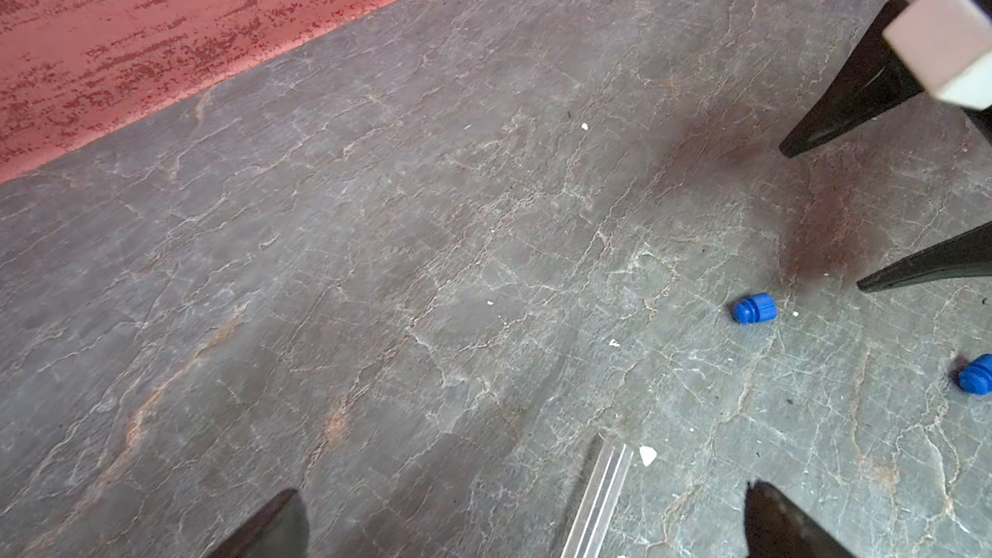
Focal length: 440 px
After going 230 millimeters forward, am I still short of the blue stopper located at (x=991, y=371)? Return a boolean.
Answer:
False
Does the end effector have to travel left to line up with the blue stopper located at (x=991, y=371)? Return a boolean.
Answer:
False
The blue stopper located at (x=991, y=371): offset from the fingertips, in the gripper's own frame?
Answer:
245 millimeters right / 67 millimeters down / 120 millimeters forward
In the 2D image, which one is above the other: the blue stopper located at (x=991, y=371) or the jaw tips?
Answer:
The blue stopper located at (x=991, y=371)
